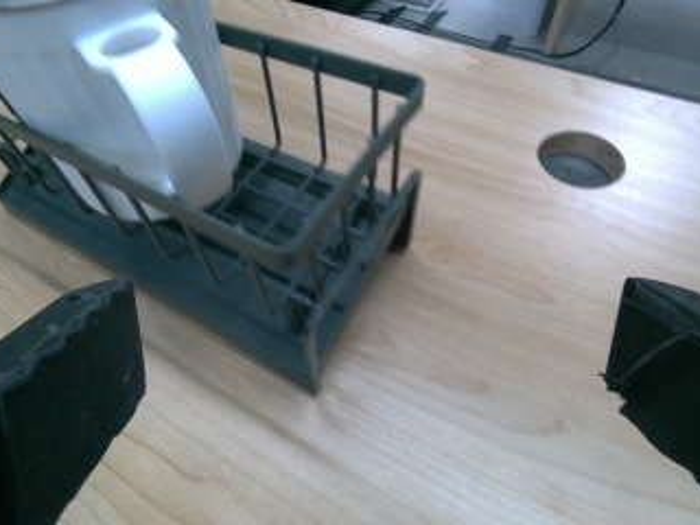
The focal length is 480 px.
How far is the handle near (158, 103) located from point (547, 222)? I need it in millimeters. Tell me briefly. distance from the handle near (158, 103) to point (547, 222) is roughly 207mm
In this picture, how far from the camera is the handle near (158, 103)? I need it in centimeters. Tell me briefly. The depth of the handle near (158, 103) is 13.0cm.
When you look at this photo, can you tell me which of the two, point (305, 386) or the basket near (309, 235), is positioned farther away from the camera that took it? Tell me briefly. Of point (305, 386) and the basket near (309, 235), the one sitting further away is point (305, 386).
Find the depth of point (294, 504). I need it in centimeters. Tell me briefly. From the lens, point (294, 504) is about 18.5cm away.
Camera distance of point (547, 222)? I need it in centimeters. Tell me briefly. Point (547, 222) has a depth from the camera of 25.9cm.
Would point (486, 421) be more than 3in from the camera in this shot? yes
